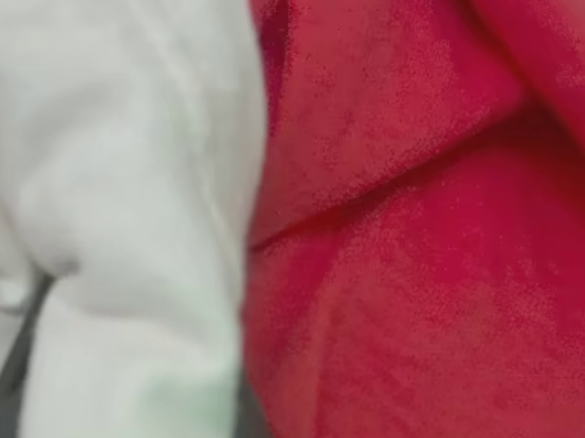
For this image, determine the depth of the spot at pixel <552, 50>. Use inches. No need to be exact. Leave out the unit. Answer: 5
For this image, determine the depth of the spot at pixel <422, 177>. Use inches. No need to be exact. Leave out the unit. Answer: 5
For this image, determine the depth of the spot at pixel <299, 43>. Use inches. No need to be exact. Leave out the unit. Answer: 5
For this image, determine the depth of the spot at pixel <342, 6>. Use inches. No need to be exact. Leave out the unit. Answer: 5
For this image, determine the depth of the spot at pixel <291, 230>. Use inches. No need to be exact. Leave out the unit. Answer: 5
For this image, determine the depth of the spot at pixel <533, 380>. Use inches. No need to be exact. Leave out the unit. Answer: 5
